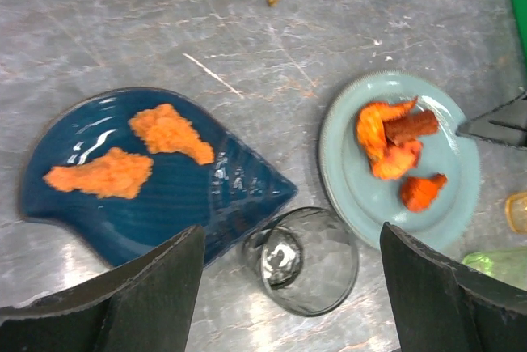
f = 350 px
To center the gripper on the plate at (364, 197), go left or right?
right
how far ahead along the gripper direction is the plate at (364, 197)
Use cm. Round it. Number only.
17
